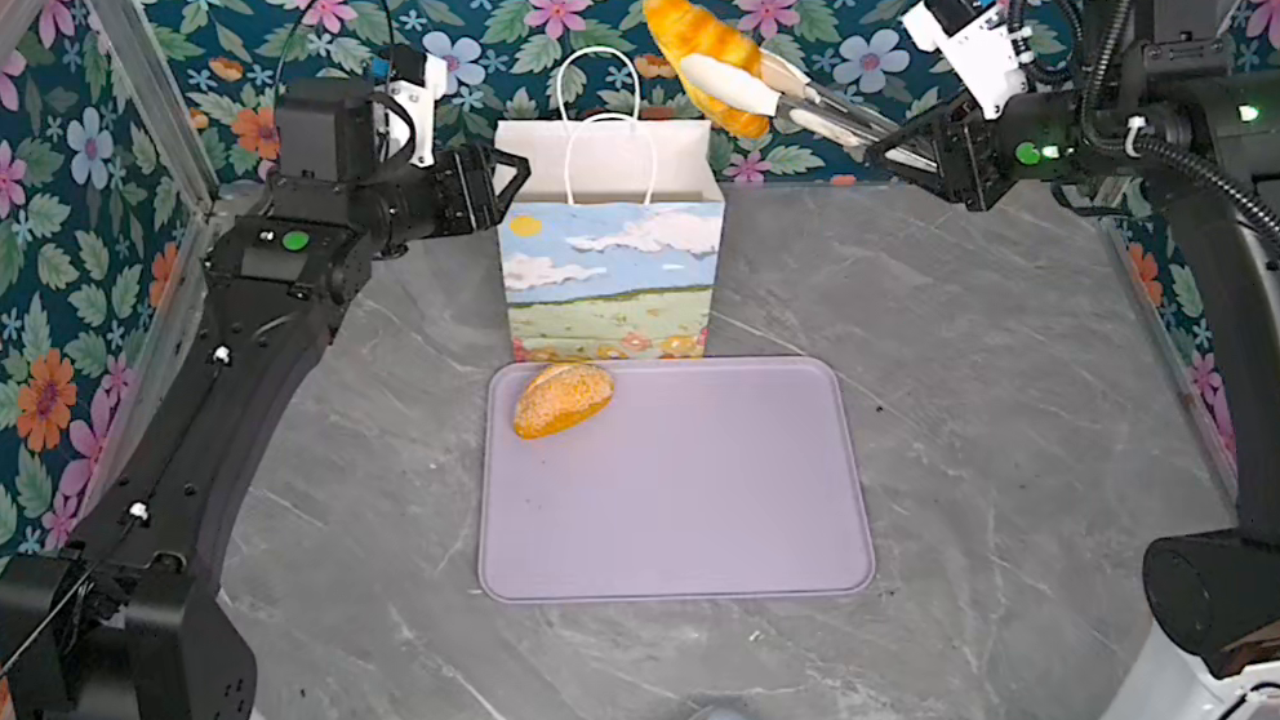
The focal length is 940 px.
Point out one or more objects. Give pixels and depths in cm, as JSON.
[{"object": "lilac plastic tray", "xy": [737, 476], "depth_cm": 98.6}, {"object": "sugared oval bread", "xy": [555, 400], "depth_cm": 97.9}]
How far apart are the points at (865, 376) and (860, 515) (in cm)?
17.5
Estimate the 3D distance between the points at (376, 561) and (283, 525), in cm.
10.5
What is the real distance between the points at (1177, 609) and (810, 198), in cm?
75.8
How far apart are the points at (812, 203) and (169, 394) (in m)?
0.887
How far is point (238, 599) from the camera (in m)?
0.904
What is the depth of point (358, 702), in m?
0.844
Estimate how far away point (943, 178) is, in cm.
64.5
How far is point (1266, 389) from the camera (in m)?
0.471
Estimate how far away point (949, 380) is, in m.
1.061
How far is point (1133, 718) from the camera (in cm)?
61.0
